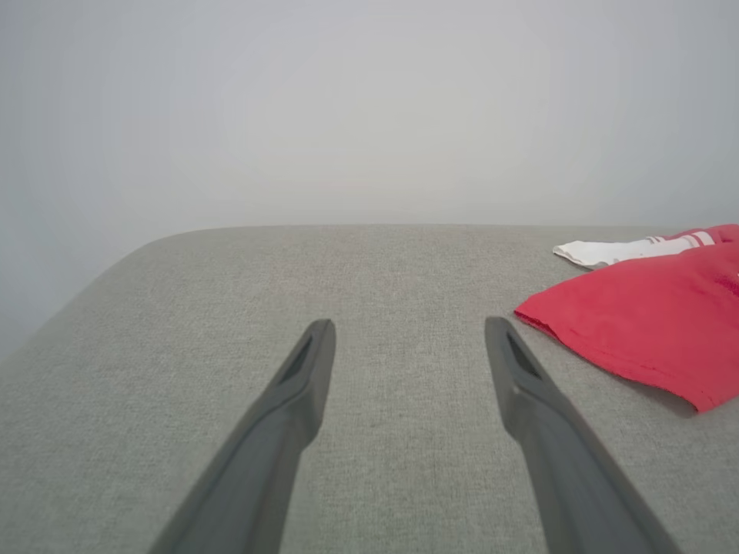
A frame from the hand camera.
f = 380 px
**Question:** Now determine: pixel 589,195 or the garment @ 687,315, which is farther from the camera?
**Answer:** pixel 589,195

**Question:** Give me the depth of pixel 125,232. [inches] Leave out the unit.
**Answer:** 27.3

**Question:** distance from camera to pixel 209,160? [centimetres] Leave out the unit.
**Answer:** 60.9

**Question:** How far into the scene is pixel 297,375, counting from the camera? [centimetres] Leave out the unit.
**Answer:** 8.5

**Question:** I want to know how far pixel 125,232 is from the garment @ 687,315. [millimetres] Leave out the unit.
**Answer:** 792

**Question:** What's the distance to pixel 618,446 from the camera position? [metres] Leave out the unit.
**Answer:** 0.194

